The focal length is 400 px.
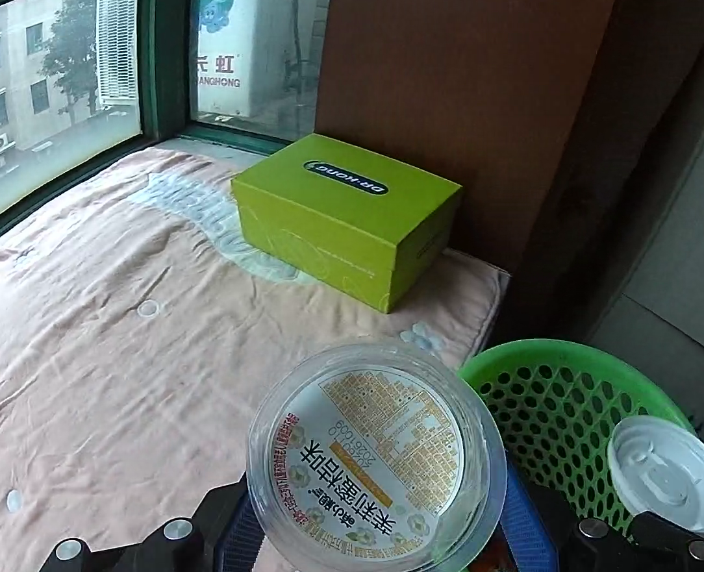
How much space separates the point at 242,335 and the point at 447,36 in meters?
0.367

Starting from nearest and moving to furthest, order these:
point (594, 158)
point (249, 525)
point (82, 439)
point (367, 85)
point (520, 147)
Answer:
point (249, 525) < point (82, 439) < point (520, 147) < point (367, 85) < point (594, 158)

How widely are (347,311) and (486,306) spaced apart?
0.483 feet

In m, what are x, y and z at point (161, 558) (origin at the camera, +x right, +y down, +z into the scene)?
(-0.040, 0.052, 0.060)

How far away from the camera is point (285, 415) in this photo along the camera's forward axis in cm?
10.0

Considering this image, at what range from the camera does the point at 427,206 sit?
0.374 meters

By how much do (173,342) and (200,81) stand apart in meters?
0.920

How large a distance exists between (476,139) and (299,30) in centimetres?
81.4

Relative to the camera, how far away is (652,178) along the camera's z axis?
540 millimetres

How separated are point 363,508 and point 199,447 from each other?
21.9 cm

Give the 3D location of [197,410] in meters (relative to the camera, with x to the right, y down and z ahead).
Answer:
(-0.126, 0.095, 0.292)

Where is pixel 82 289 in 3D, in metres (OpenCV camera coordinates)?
(-0.313, -0.009, 0.390)

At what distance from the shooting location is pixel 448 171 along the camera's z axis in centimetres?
44.1

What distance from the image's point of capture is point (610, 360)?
12.12 inches

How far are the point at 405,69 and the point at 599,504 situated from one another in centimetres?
52.7

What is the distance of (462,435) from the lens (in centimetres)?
10.3

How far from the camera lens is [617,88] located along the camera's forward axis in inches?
20.06

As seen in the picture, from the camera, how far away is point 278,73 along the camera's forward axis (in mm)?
969

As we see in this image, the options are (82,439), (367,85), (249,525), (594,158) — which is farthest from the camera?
(594,158)

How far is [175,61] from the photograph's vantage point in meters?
0.681

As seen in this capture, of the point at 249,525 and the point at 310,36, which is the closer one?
the point at 249,525

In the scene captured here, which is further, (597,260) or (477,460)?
(597,260)

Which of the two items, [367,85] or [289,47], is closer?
[367,85]
